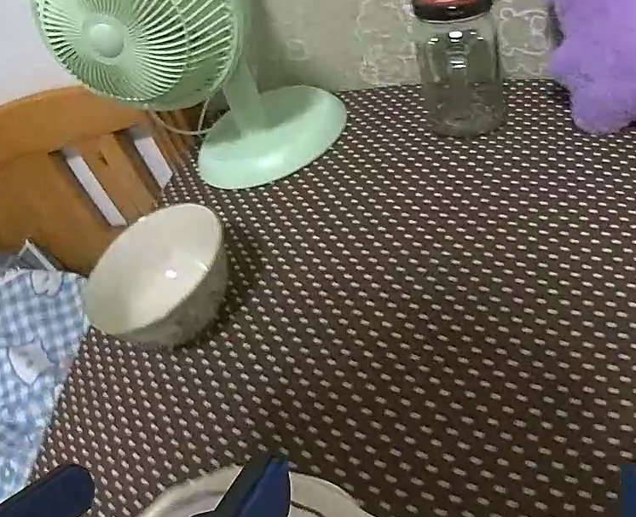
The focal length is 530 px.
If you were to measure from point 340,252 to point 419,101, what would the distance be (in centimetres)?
22.4

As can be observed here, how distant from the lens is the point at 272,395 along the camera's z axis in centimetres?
35.7

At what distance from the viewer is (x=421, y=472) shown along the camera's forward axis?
28.5 centimetres

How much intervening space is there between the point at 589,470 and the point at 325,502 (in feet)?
0.49

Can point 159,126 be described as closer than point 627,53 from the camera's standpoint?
No

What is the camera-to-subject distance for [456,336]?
340 millimetres

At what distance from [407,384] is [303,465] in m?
0.09

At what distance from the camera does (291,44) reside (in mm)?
593

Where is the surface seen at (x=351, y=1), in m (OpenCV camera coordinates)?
(0.022, -0.283, 0.533)

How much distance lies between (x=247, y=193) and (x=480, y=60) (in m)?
0.26

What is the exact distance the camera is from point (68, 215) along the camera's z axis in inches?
35.39

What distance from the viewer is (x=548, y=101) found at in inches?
19.35

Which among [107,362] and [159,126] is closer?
[107,362]

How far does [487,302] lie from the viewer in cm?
35.0

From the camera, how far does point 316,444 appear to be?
12.60 inches

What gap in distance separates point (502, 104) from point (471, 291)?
0.682 ft

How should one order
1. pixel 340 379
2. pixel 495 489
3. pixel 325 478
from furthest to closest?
pixel 340 379, pixel 325 478, pixel 495 489

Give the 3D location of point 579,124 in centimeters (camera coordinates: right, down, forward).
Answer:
(23.7, -13.3, 44.1)

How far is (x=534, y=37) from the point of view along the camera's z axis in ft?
1.65

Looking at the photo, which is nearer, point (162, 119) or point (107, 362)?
point (107, 362)

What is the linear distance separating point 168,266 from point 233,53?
0.592 feet

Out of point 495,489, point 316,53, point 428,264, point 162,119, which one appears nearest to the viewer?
point 495,489

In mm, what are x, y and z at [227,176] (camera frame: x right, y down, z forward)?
(-97, -86, 541)
